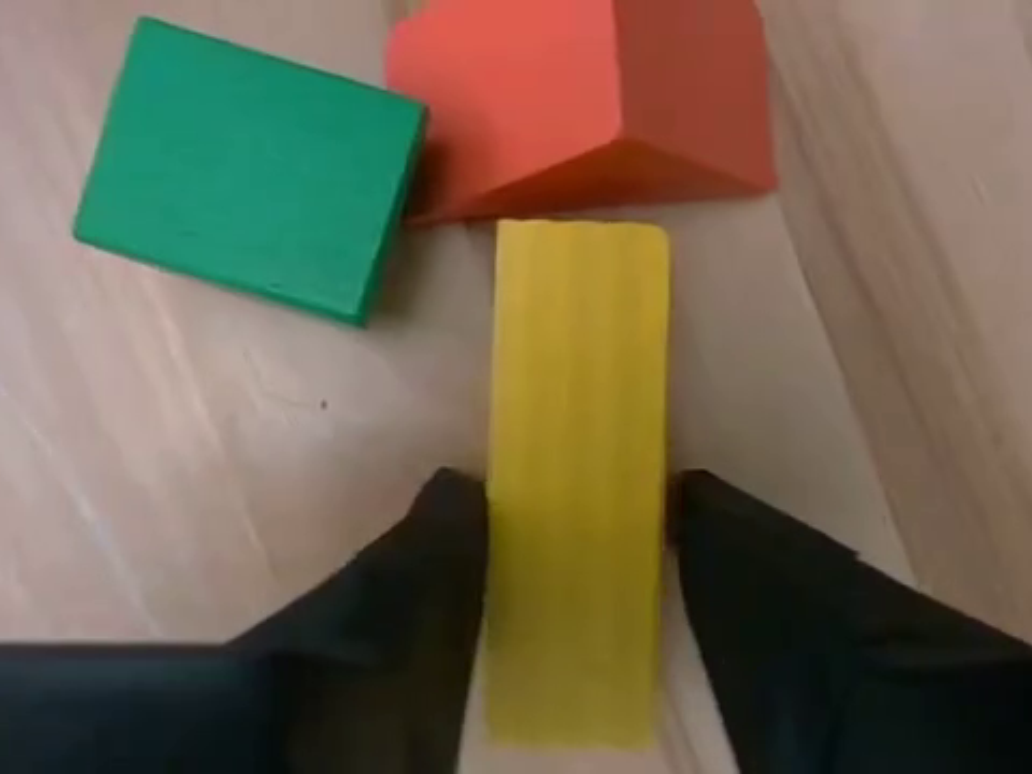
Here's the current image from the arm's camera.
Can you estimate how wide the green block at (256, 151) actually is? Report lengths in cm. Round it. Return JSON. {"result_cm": 4}
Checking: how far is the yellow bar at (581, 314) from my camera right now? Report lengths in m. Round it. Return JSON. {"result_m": 0.09}
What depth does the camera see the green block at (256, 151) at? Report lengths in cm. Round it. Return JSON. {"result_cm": 8}
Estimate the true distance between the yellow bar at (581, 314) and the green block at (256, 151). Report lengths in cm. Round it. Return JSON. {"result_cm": 4}
